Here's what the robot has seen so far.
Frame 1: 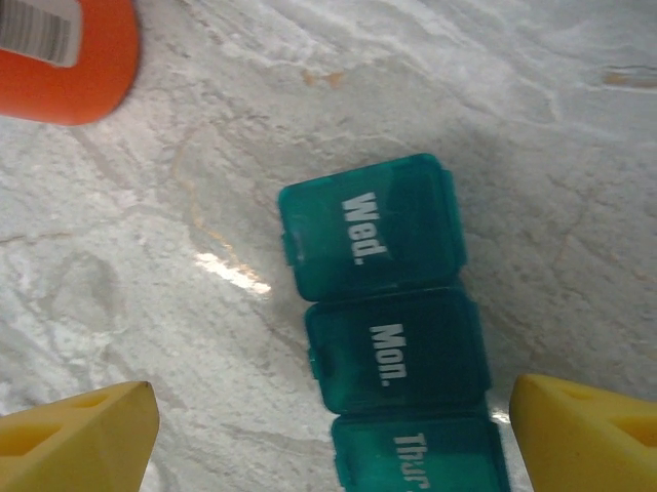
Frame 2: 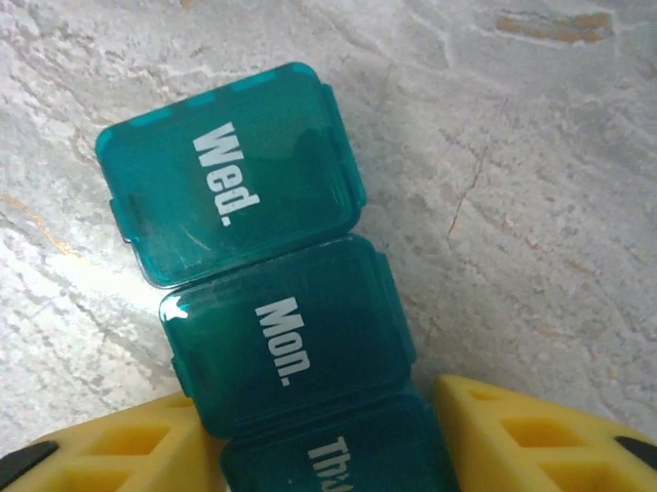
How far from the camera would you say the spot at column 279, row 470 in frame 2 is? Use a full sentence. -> The picture puts the spot at column 279, row 470 in frame 2 at a depth of 7.4 cm.
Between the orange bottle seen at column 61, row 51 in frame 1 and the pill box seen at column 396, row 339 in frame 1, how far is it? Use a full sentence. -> The distance of the pill box seen at column 396, row 339 in frame 1 from the orange bottle seen at column 61, row 51 in frame 1 is about 11.0 cm.
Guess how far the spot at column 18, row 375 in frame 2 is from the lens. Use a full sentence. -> The spot at column 18, row 375 in frame 2 sits 9.4 cm from the camera.
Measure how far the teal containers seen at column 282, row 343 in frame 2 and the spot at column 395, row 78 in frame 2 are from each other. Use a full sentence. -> In the real scene, the teal containers seen at column 282, row 343 in frame 2 and the spot at column 395, row 78 in frame 2 are separated by 5.9 cm, point to point.
